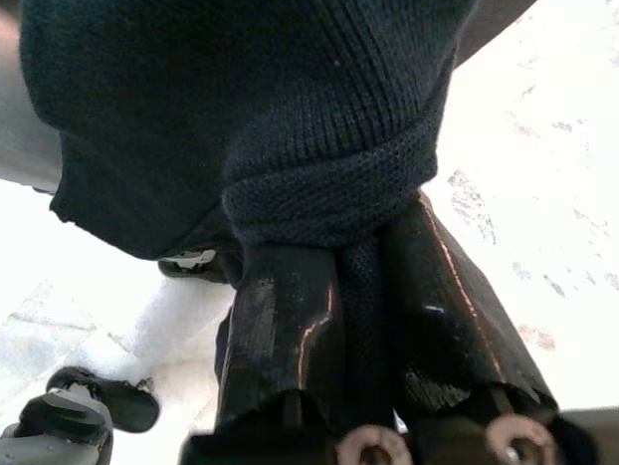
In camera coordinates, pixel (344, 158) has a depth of 6.2cm.
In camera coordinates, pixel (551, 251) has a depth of 85.0cm.
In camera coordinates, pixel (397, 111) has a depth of 6.1cm.
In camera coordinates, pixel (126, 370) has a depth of 66.4cm.
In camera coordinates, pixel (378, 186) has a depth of 6.4cm.
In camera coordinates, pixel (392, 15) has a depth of 5.6cm.
